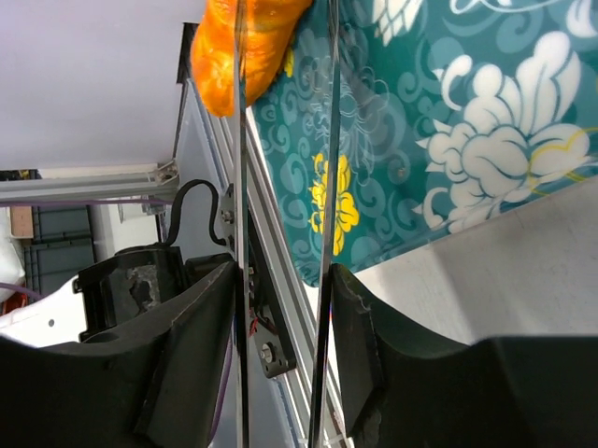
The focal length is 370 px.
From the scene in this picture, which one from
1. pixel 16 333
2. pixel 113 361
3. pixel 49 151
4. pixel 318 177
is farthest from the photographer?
pixel 49 151

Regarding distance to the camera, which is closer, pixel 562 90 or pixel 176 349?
pixel 176 349

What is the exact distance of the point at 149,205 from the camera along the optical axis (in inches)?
30.52

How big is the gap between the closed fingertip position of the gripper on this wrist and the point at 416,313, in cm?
8.1

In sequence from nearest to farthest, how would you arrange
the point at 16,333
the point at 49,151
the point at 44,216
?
the point at 16,333 → the point at 49,151 → the point at 44,216

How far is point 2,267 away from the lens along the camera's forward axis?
183.2 centimetres

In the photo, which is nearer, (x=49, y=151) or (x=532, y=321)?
(x=532, y=321)

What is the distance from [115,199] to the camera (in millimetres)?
632

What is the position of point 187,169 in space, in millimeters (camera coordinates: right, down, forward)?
(-177, -95, 578)

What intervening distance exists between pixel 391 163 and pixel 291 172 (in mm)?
106

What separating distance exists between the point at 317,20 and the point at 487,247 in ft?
0.544

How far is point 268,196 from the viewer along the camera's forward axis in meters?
0.362

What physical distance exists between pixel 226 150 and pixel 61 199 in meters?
0.341

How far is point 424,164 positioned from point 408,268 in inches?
2.14

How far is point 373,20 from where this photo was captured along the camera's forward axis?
179mm

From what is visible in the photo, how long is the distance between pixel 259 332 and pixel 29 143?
1.472 feet

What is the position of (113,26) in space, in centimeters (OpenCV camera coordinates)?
(-21.6, -23.6, 42.1)

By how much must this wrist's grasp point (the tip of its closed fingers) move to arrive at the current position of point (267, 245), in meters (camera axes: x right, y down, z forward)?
(-0.024, -0.001, 0.207)

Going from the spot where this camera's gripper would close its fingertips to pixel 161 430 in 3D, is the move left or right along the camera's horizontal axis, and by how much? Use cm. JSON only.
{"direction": "left", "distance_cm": 2.1}

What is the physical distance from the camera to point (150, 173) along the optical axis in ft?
2.136

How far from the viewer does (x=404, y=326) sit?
8.4 centimetres

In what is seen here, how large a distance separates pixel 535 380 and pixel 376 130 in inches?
6.75

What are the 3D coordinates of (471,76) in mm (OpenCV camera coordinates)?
(66, -59, 139)

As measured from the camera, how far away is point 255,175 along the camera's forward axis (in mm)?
380

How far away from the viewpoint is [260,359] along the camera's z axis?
37.7 cm

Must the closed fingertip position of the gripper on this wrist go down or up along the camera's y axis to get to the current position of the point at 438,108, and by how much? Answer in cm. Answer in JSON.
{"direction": "up", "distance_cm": 6.8}

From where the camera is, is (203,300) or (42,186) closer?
(203,300)
